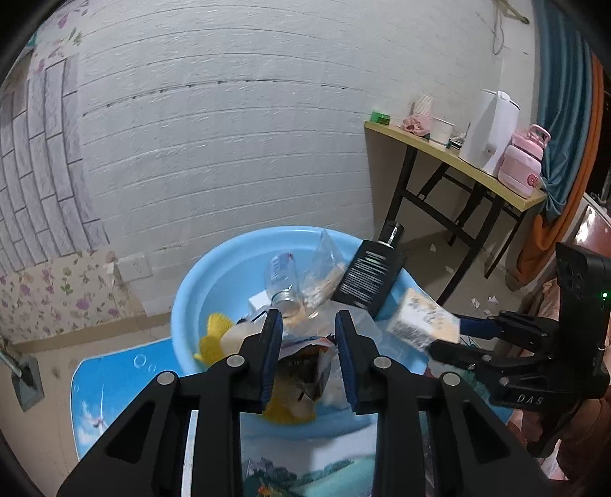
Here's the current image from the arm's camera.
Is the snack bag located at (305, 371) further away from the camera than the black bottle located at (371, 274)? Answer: No
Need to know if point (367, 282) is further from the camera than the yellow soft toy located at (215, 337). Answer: Yes
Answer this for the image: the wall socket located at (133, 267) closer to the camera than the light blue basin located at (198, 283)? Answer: No
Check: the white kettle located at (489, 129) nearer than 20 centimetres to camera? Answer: No
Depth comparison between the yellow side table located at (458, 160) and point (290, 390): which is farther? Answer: The yellow side table located at (458, 160)
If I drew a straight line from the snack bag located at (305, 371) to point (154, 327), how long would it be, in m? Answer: Roughly 0.947 metres
